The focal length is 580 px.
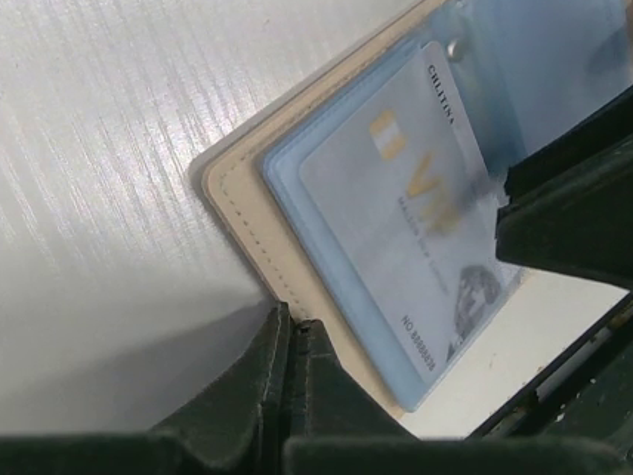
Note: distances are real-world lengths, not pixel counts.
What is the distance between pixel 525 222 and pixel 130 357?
0.098 m

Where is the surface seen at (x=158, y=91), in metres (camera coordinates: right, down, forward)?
(-0.032, -0.030, 0.120)

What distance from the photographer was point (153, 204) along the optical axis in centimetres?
12.5

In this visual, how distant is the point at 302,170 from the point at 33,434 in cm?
8.2

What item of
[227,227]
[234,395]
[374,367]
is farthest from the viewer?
[374,367]

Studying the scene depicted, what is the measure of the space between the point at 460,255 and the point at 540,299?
6.4 centimetres

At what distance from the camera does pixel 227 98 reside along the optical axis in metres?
0.129

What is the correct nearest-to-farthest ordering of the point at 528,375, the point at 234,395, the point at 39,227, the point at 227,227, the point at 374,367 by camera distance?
the point at 234,395 < the point at 39,227 < the point at 227,227 < the point at 374,367 < the point at 528,375

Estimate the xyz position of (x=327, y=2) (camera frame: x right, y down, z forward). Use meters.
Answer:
(0.003, -0.055, 0.137)

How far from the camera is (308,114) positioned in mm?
136

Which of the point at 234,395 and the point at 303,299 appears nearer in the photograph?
the point at 234,395

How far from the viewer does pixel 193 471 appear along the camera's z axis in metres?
0.040

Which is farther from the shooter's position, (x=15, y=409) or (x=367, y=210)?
(x=367, y=210)

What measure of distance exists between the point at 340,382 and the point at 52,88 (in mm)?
76

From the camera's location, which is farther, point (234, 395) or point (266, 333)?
point (266, 333)

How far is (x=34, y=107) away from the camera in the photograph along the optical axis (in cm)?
10.8

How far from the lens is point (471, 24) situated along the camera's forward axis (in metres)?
0.157

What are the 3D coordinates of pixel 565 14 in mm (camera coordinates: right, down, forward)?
(75, -67, 175)

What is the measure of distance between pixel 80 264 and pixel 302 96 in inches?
2.41

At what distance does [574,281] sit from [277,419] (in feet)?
0.590

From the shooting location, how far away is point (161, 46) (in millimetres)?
119

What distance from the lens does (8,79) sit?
10.5 cm

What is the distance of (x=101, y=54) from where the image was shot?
113 millimetres
